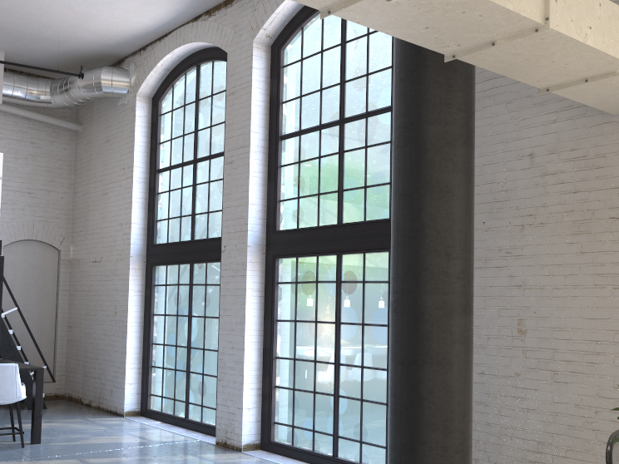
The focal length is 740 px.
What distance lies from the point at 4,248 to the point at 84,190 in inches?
61.8

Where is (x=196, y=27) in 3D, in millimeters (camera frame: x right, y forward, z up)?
(-1476, 9765, 2682)

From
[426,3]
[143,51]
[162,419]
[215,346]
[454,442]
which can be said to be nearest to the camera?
[426,3]

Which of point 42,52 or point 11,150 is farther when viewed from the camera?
point 11,150

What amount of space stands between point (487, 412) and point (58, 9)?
7.46m

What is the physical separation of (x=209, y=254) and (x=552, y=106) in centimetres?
527

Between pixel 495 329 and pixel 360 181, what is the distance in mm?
2405

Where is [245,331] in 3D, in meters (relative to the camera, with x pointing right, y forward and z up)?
(-0.72, 8.36, -1.13)

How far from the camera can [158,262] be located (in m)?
10.6

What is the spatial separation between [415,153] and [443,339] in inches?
45.6

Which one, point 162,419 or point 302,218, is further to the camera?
point 162,419

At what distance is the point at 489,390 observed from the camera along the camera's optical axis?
5709mm

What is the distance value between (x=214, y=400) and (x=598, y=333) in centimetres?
553

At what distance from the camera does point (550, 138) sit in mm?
5492

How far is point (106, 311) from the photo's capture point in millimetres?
11275

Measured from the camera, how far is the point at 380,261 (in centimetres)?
721

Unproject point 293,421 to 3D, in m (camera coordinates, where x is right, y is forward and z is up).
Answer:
(-0.18, 8.04, -2.08)

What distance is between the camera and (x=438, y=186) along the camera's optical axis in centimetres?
453

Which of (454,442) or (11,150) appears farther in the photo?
(11,150)

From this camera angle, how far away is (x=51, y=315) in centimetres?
1238

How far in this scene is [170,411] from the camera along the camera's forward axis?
10.2m

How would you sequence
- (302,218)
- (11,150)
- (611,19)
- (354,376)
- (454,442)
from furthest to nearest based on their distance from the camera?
(11,150), (302,218), (354,376), (454,442), (611,19)

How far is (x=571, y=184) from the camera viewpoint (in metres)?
5.32
